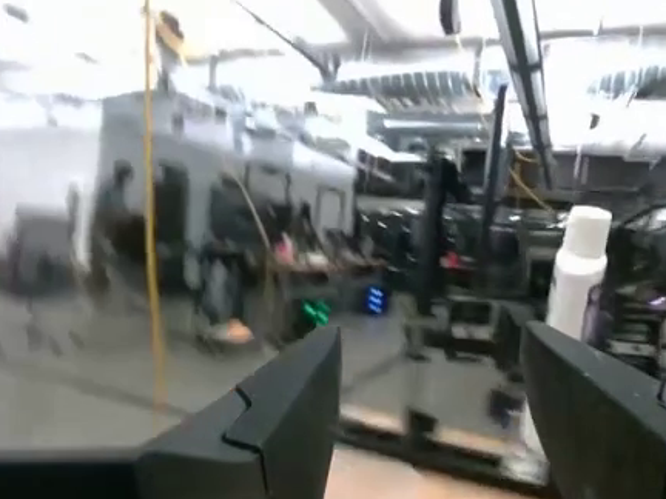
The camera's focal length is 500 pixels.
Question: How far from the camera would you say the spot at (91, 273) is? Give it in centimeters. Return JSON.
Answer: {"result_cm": 442.3}

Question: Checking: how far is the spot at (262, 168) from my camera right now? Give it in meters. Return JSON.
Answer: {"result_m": 4.933}

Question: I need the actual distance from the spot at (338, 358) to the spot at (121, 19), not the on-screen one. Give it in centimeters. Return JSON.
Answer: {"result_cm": 491.9}

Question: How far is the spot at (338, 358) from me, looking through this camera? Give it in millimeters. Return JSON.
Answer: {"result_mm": 96}

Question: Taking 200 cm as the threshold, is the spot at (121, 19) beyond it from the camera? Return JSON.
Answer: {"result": true}

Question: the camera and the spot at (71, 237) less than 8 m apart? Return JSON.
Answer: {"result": true}

